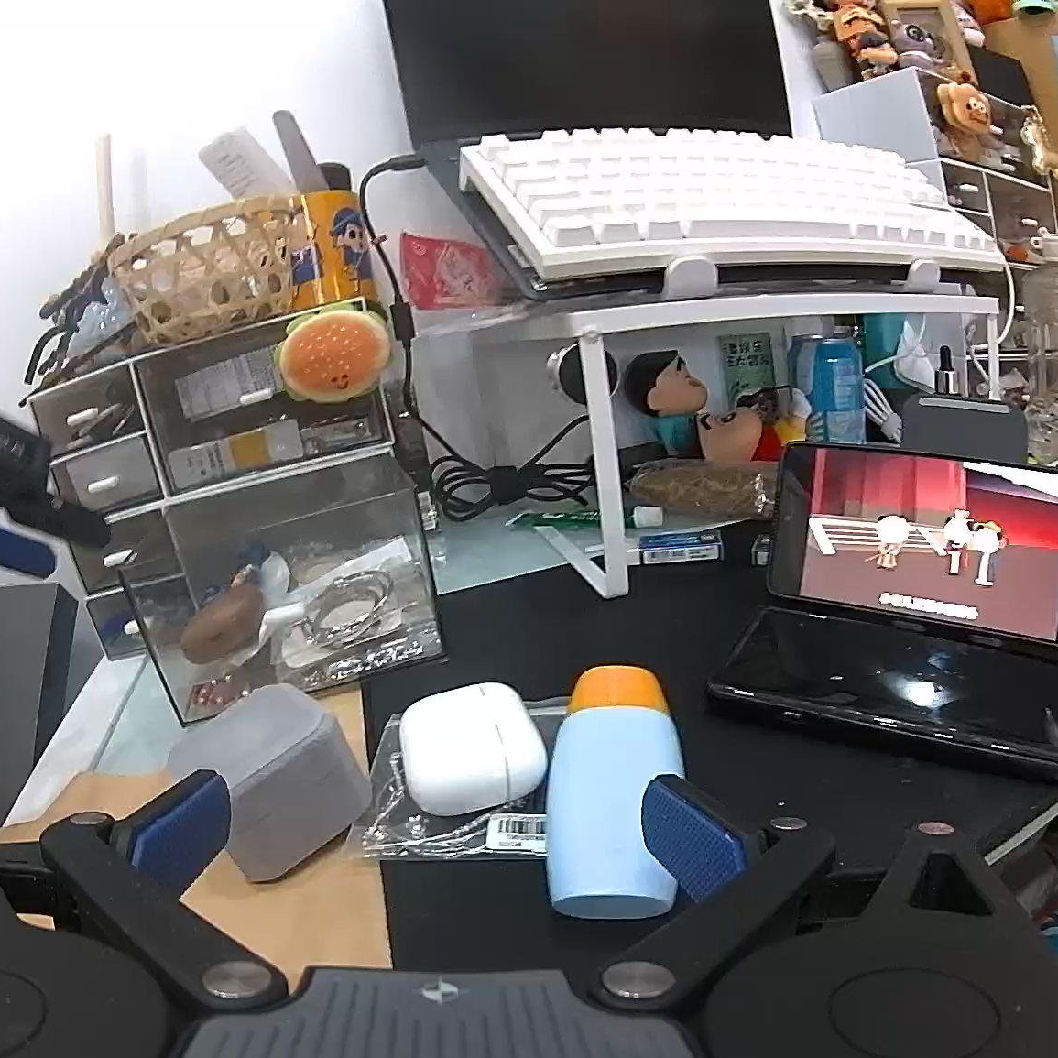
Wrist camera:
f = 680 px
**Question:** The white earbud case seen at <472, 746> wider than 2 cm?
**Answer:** yes

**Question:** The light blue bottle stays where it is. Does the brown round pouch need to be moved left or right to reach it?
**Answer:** right

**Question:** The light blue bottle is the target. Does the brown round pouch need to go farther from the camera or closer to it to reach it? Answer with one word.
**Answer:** closer

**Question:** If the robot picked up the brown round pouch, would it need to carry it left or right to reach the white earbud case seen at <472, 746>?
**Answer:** right

